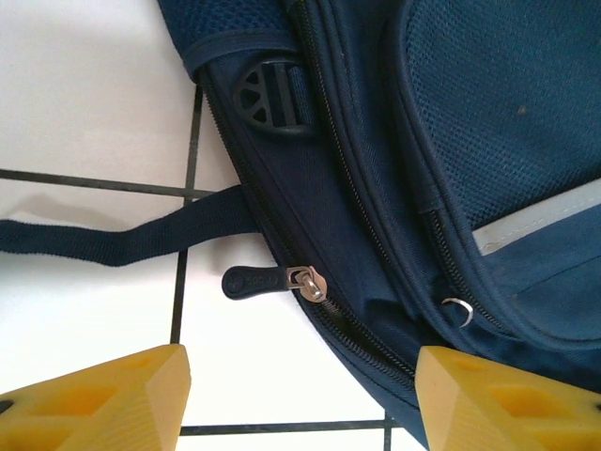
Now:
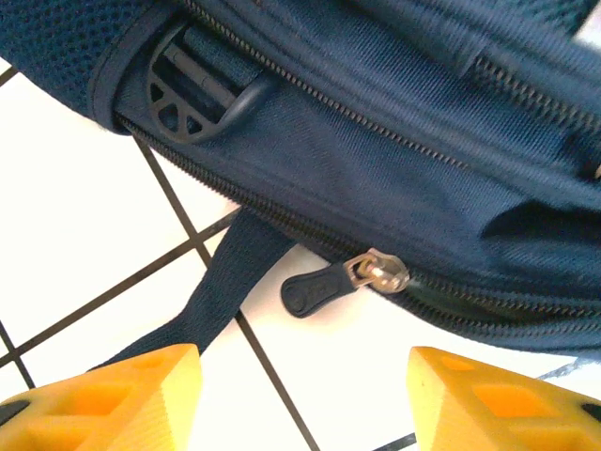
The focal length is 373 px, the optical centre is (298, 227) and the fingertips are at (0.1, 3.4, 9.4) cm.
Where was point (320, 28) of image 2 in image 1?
[370, 134]
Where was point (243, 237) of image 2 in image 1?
[223, 204]
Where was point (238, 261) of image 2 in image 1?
[206, 218]
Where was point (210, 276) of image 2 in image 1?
[175, 217]
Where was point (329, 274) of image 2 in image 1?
[272, 272]
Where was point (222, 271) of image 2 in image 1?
[188, 218]
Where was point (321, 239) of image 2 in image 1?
[284, 241]
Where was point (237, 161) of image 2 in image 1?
[266, 157]
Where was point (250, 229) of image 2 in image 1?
[232, 202]
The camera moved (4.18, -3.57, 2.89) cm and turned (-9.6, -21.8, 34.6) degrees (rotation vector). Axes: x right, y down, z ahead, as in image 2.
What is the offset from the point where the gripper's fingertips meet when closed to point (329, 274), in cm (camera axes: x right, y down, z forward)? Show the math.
Match in image 1: (272, 272)
Lens distortion: small
With the camera's turn undone = (272, 272) rotated by (9.6, 21.8, -34.6) degrees = (422, 177)
Disparity in y = 177 − 274 = -97 px
Pixels from centre = 177 − 227 = -50 px
Depth = (focal length × move down − pixels from centre × move ahead) ÷ disparity = (373 × (-3.57) − (-50) × 2.89) ÷ (-97) = (-1331.61 − (-144.5)) ÷ (-97) = -1187.11 ÷ (-97) = 12.2 cm
Right of the camera = (x − centre x) × depth ÷ focal length = (329 − 298) × 12.2 ÷ 373 = 1.0 cm
Down from the camera = (y − centre y) × depth ÷ focal length = (274 − 227) × 12.2 ÷ 373 = 1.5 cm
From the fingertips = (right, down, depth) − fingertips = (1.0, 1.5, 12.2) − (0.1, 3.4, 9.4) = (0.9, -1.9, 2.8) cm
Is that point where the fingertips would close? no
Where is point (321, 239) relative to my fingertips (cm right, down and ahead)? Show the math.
Match in image 1: (284, 241)
Lens distortion: small
With the camera's turn undone = (284, 241) rotated by (9.6, 21.8, -34.6) degrees = (415, 142)
Disparity in y = 142 − 239 = -97 px
Pixels from centre = 142 − 227 = -85 px
Depth = (focal length × move down − pixels from centre × move ahead) ÷ disparity = (373 × (-3.57) − (-85) × 2.89) ÷ (-97) = (-1331.61 − (-245.65)) ÷ (-97) = -1085.96 ÷ (-97) = 11.2 cm
Right of the camera = (x − centre x) × depth ÷ focal length = (321 − 298) × 11.2 ÷ 373 = 0.7 cm
Down from the camera = (y − centre y) × depth ÷ focal length = (239 − 227) × 11.2 ÷ 373 = 0.4 cm
From the fingertips = (right, down, depth) − fingertips = (0.7, 0.4, 11.2) − (0.1, 3.4, 9.4) = (0.6, -3.0, 1.8) cm
Is that point where the fingertips would close? no
